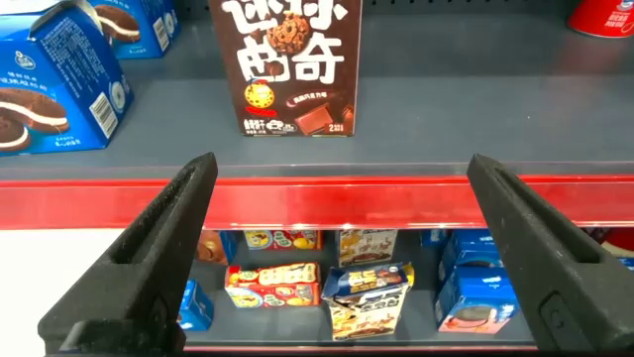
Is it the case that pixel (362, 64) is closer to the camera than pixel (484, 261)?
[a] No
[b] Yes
[b]
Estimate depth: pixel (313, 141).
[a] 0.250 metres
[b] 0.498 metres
[a]
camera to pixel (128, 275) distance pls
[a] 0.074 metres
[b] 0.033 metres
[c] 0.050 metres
[a]
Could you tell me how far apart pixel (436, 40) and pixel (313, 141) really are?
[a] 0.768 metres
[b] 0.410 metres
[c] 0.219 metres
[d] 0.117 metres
[c]
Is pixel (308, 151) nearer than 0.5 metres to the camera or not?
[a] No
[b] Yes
[b]
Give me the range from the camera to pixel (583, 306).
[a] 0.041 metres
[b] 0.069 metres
[b]
